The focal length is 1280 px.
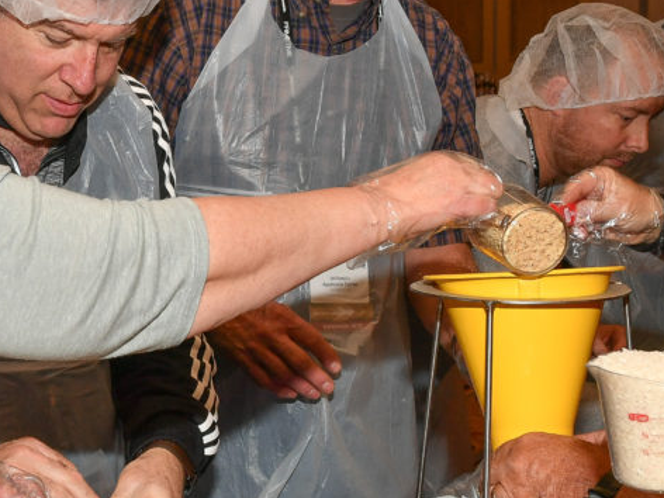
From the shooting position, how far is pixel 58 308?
3.39ft

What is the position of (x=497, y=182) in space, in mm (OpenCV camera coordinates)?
(179, -72, 1411)

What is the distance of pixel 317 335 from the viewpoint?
222 cm

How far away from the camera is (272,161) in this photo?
224cm

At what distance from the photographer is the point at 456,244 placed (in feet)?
7.82

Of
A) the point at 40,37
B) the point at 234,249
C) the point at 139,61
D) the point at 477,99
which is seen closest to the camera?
the point at 234,249

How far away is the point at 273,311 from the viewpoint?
2181 millimetres

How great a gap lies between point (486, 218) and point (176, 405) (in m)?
0.62

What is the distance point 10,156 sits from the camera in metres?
1.82

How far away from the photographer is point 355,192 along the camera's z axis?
4.16 ft

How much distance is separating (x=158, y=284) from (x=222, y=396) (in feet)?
3.94

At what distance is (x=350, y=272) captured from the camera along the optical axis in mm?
2243

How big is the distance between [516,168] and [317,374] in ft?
2.58

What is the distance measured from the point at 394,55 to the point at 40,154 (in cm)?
75

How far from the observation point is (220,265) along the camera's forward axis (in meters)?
1.13

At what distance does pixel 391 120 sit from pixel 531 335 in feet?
3.00

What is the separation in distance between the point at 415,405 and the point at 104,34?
40.8 inches

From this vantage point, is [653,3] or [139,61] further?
[653,3]

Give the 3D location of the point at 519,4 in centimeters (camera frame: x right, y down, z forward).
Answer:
(76, -99, 532)

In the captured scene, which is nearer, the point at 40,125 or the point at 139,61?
the point at 40,125

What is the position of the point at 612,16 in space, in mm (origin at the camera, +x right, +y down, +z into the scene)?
(607, -504, 2840)

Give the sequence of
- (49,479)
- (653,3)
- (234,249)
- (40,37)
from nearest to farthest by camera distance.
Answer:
(234,249) < (49,479) < (40,37) < (653,3)

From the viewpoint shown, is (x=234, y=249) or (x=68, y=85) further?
(x=68, y=85)
